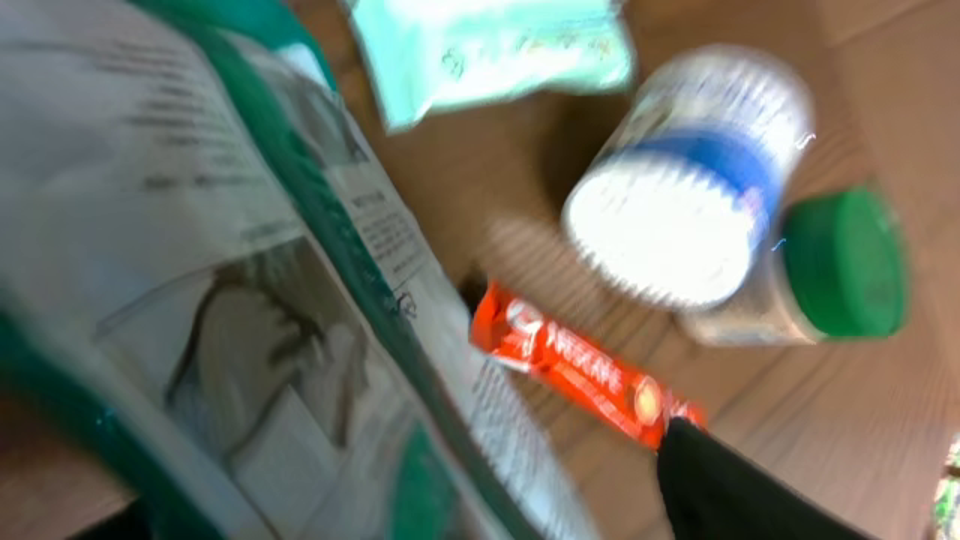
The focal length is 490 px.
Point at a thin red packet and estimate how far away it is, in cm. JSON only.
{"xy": [521, 336], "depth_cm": 18.9}
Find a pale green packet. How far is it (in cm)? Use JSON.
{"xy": [458, 54], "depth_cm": 17.9}
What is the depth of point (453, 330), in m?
0.178
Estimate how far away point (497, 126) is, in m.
0.214
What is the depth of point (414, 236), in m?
0.179
